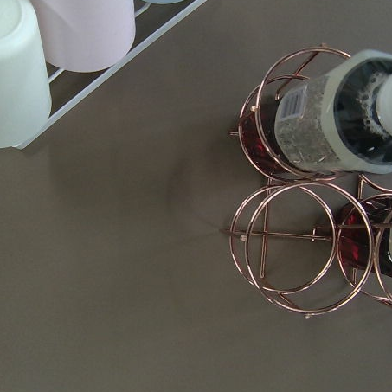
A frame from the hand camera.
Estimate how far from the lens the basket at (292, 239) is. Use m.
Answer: Its depth is about 0.376 meters.
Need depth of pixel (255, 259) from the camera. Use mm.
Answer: I'd say 372 millimeters.
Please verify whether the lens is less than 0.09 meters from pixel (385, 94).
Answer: no
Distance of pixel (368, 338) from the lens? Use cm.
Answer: That's 38.0 centimeters.
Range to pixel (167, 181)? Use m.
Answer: That's 0.367 meters.
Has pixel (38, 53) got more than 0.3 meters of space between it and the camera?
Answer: no
